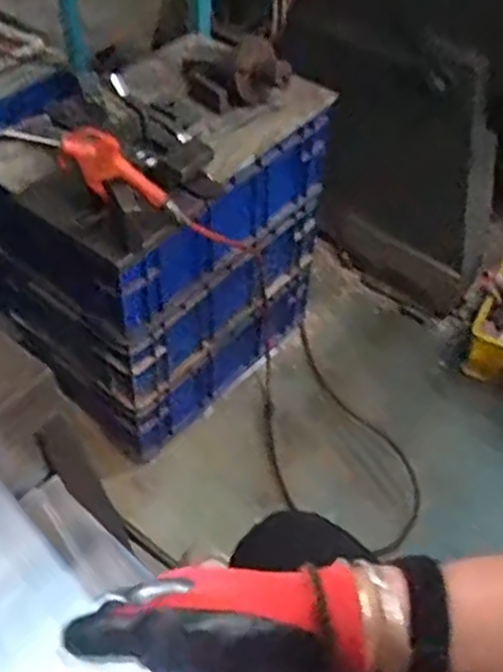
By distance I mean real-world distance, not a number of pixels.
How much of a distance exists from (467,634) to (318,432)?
3.193ft

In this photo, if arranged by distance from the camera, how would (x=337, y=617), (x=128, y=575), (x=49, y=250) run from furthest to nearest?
(x=49, y=250) → (x=128, y=575) → (x=337, y=617)

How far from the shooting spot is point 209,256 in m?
1.09

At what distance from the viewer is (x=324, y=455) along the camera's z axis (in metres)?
1.33

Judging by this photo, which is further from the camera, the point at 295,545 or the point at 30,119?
the point at 30,119

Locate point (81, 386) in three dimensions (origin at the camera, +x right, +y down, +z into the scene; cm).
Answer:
(-29.2, 8.7, 128.6)

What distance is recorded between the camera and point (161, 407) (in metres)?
1.23

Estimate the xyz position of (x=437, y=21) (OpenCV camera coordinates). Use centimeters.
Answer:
(28.4, -47.8, 113.3)

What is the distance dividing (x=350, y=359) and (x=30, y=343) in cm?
61.4

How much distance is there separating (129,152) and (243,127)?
22.9cm

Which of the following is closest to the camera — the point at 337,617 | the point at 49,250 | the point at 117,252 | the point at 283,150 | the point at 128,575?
the point at 337,617

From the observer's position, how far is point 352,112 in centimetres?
141.6

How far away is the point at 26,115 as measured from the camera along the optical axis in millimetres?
1028

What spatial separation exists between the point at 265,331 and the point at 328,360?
6.43 inches

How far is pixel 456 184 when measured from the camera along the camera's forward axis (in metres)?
1.37

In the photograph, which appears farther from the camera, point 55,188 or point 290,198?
point 290,198

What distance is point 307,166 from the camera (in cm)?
120.2

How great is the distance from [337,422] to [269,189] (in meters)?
0.46

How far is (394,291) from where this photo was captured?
5.208 feet

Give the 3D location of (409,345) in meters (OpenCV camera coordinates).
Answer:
(0.309, 0.018, 1.467)

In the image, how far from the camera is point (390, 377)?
57.93 inches

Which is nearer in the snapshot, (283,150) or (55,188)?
(55,188)

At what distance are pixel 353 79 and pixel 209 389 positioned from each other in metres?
0.63
